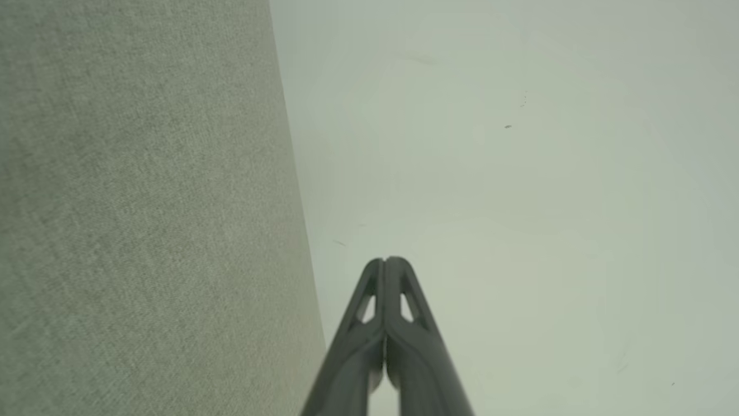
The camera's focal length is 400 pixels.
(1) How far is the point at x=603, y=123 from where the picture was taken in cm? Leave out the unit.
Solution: 50.1
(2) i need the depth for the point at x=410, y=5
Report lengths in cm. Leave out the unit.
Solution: 50.0
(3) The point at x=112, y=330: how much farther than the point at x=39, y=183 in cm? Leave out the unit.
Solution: 2.7
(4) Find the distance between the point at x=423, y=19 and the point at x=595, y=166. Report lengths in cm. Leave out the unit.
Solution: 28.5
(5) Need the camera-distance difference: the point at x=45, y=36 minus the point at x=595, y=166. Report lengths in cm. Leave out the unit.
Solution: -36.1
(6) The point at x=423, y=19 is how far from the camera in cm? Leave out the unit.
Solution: 50.1
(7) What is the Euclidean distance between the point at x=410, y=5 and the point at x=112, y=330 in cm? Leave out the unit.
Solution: 46.8
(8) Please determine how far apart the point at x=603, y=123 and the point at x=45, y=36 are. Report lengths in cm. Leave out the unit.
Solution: 54.0
